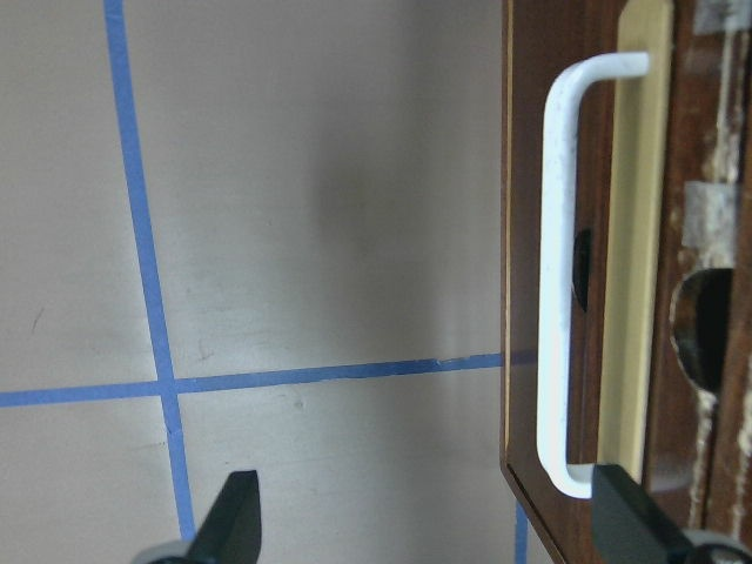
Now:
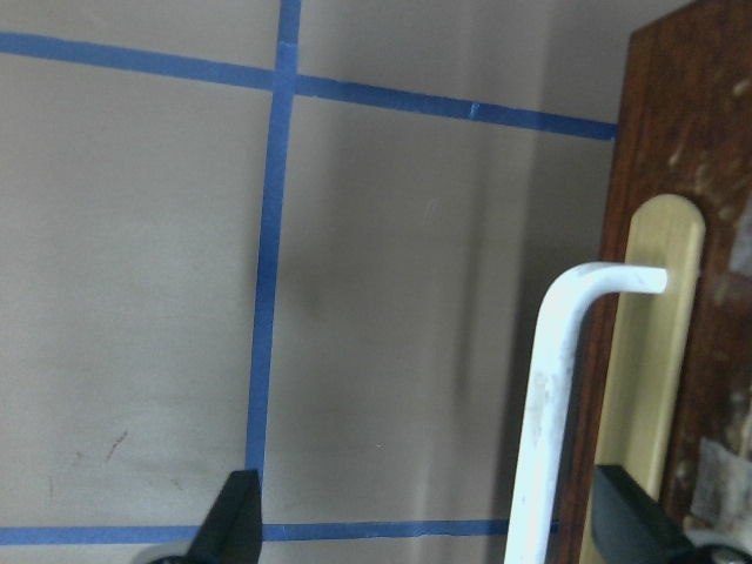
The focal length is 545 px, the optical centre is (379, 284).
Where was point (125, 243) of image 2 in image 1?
[3, 145]
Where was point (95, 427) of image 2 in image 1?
[17, 306]
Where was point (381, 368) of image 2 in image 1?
[254, 233]
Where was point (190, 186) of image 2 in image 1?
[46, 85]
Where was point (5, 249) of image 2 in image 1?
out of view
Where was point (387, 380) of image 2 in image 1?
[262, 243]
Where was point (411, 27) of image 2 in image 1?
out of view
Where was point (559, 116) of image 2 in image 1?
out of view
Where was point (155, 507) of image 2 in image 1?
[82, 370]
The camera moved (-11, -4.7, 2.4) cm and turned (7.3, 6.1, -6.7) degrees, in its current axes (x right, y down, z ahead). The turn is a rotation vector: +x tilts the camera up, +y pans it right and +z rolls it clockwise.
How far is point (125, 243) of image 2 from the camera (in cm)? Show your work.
In image 1: (3, 145)
Lens distortion: small
Corrected for the turn = (3, 145) rotated by (-7.3, -6.1, 6.7) degrees = (-60, 161)
Parallax in x = -60 - 125 = -185 px
Pixels from centre = -60 - 379 = -439 px
Depth = (focal length * move right - pixels from centre * move ahead) / parallax = (545 * (-11) - (-439) * 2.4) / (-185) = (-5995 - (-1053.6)) / (-185) = -4941.4 / (-185) = 26.7 cm
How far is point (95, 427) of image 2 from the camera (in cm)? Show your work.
In image 1: (17, 306)
Lens distortion: small
Corrected for the turn = (17, 306) rotated by (-7.3, -6.1, 6.7) degrees = (-81, 331)
Parallax in x = -81 - 95 = -176 px
Pixels from centre = -81 - 379 = -460 px
Depth = (focal length * move right - pixels from centre * move ahead) / parallax = (545 * (-11) - (-460) * 2.4) / (-176) = (-5995 - (-1104)) / (-176) = -4891 / (-176) = 27.8 cm
